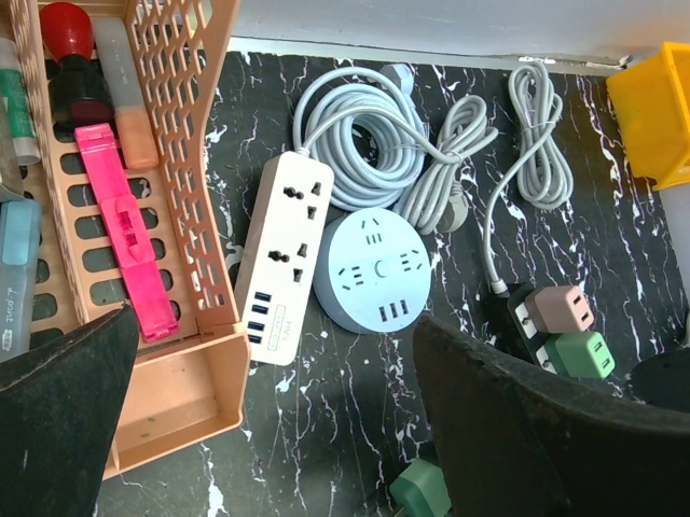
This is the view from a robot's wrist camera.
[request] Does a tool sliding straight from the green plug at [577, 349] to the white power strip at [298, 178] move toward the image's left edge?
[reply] Yes
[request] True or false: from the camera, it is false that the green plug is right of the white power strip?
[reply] False
